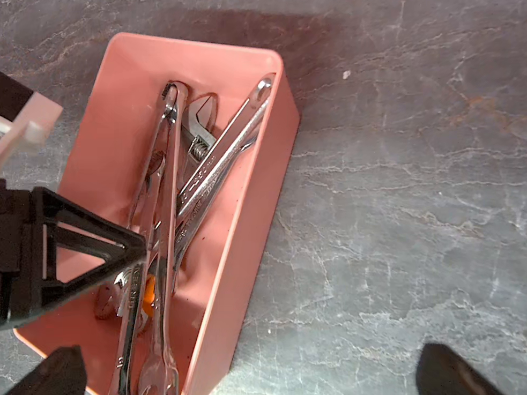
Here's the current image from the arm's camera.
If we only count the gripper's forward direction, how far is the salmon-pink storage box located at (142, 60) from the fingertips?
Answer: 10.0 inches
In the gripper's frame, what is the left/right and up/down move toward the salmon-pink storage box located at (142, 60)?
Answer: 3.6 inches to the left, 0.9 inches up
